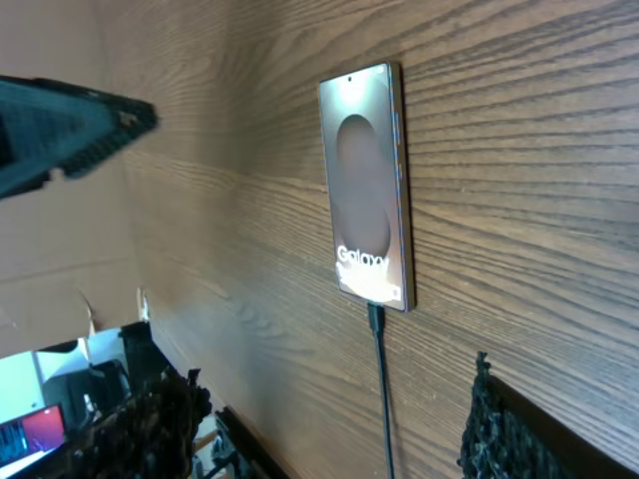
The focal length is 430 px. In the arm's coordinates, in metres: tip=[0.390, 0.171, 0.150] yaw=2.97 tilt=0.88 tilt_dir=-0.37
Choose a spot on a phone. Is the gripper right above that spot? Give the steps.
Phone: pixel (360, 95)
Spot straight below the gripper: (609, 253)
Offset right in the picture ≈ -0.158 m
Offset up in the picture ≈ 0.072 m
Picture right, in the arm's axes = (cos(yaw), sin(yaw)) = (cos(2.97), sin(2.97)) = (-0.985, 0.171)
Picture up, in the arm's axes = (-sin(yaw), cos(yaw)) = (-0.171, -0.985)
Move = offset right × picture right + offset up × picture up = -0.158 × (-0.985, 0.171) + 0.072 × (-0.171, -0.985) = (0.143, -0.098) m
New position = tip + move = (0.390, 0.171) + (0.143, -0.098) = (0.533, 0.073) m
Length of the move = √(0.143² + (-0.098)²) = 0.173 m
Lined up (within 0.02 m)? 0.173 ≥ 0.02, so no
